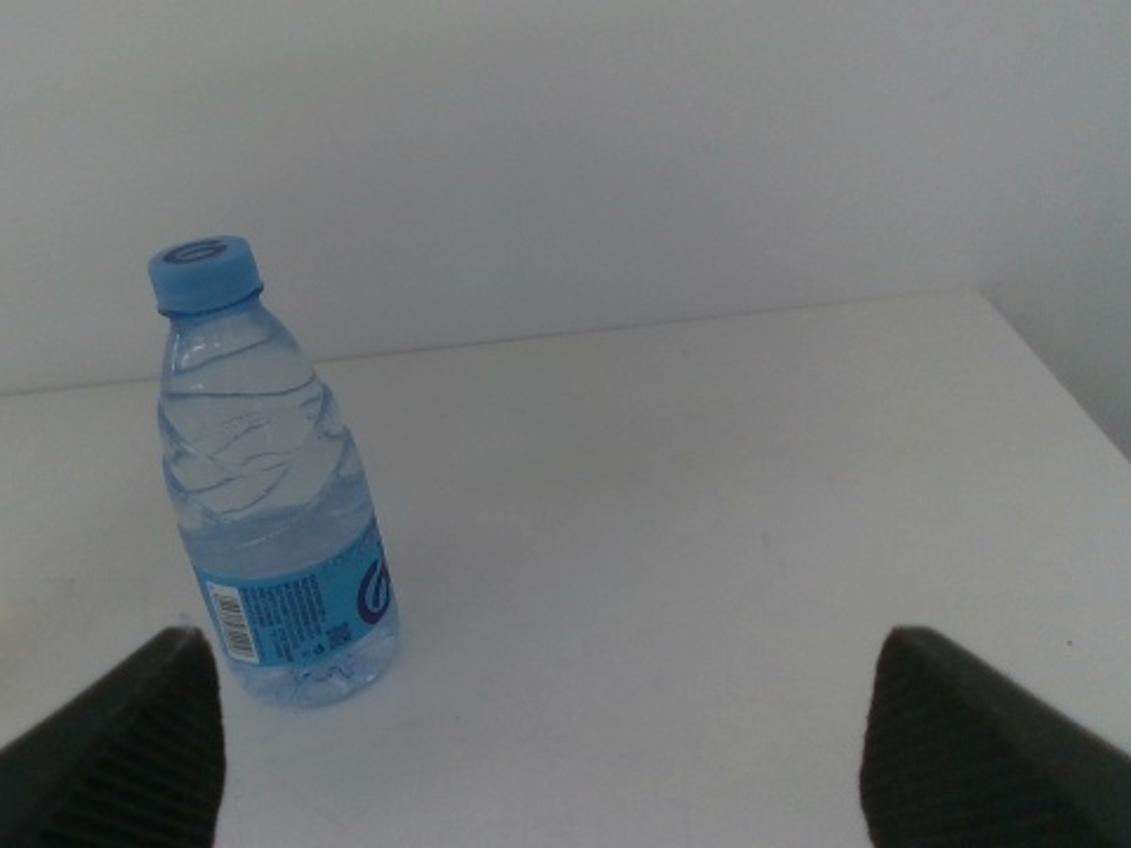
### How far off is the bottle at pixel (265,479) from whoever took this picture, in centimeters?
Approximately 34 cm.

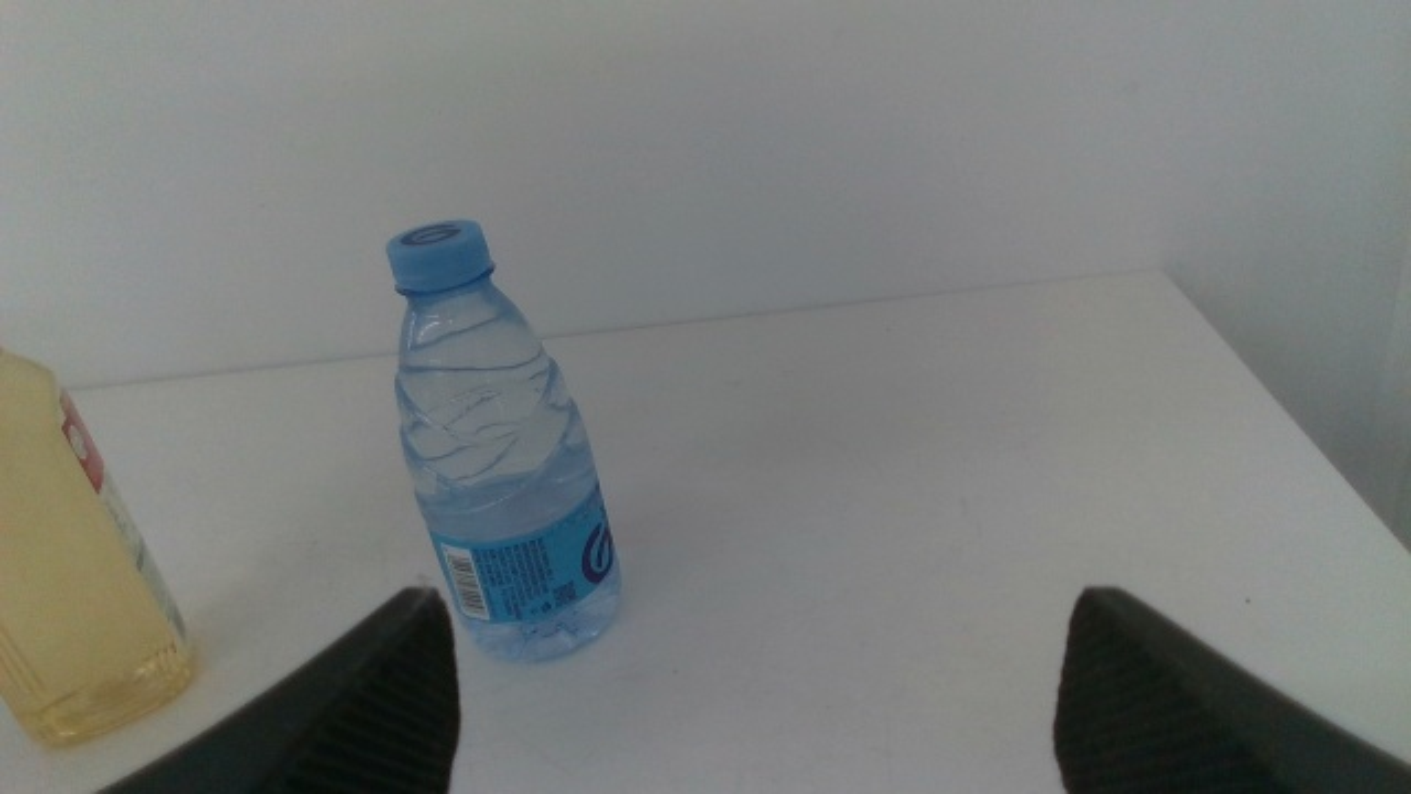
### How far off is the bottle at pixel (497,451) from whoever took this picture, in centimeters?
Approximately 34 cm.

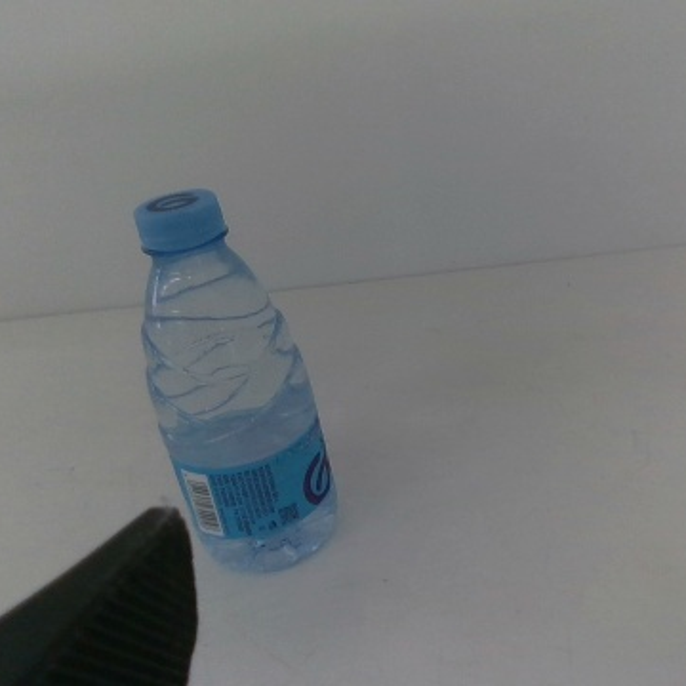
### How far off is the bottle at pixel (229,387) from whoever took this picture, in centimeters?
Approximately 34 cm.

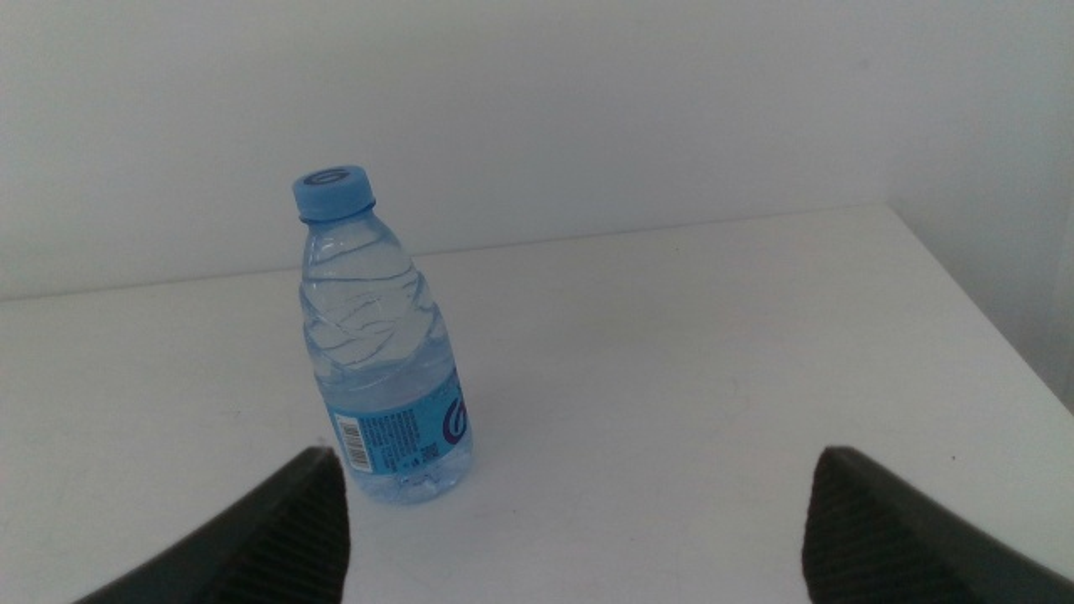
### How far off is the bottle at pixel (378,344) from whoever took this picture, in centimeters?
Approximately 34 cm.

